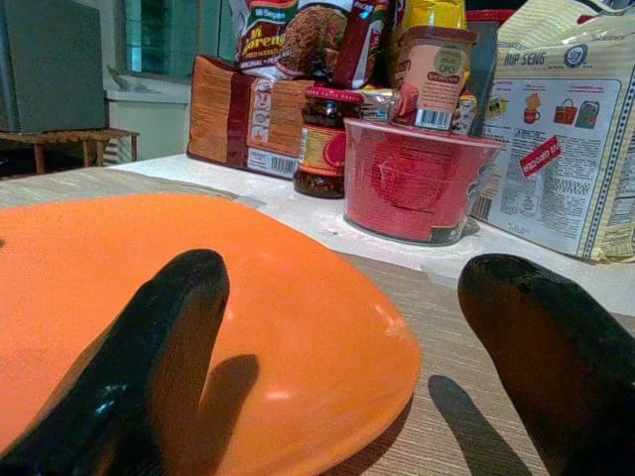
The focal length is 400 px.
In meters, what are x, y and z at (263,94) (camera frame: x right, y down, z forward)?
(-0.062, -0.158, 0.455)

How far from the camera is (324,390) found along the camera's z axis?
0.401 feet

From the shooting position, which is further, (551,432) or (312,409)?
(312,409)

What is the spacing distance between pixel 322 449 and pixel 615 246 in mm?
347

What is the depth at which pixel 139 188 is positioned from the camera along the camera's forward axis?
34.8cm

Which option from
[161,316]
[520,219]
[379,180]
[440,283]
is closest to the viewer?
[161,316]

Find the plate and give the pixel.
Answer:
(120, 258)

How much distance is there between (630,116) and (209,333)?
33.9cm

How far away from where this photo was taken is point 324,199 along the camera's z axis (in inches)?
16.55

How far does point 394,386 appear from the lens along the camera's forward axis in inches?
4.72

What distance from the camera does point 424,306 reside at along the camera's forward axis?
20.9cm

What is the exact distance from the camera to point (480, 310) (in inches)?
3.69

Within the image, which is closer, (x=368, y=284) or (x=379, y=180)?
(x=368, y=284)

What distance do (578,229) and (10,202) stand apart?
1.403ft

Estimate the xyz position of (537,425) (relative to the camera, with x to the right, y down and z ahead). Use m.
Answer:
(0.043, 0.038, 0.077)

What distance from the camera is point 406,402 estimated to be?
0.113 meters

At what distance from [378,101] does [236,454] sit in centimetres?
39.8

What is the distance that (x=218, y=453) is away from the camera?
94mm
